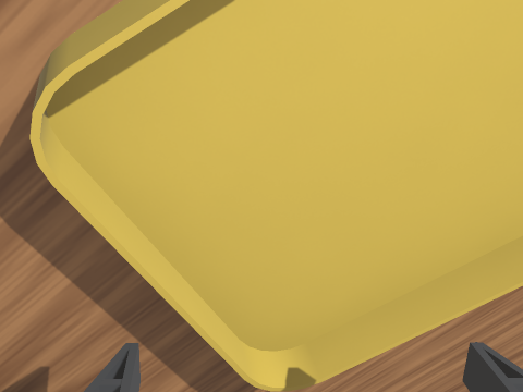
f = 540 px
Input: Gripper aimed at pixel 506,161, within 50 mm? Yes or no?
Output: No
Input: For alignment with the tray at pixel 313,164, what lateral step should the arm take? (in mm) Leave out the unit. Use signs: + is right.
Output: 6
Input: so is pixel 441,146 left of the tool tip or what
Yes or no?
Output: No
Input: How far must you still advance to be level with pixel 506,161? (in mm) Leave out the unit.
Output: 43
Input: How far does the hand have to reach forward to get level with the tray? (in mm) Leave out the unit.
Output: 32
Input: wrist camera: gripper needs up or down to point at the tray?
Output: up
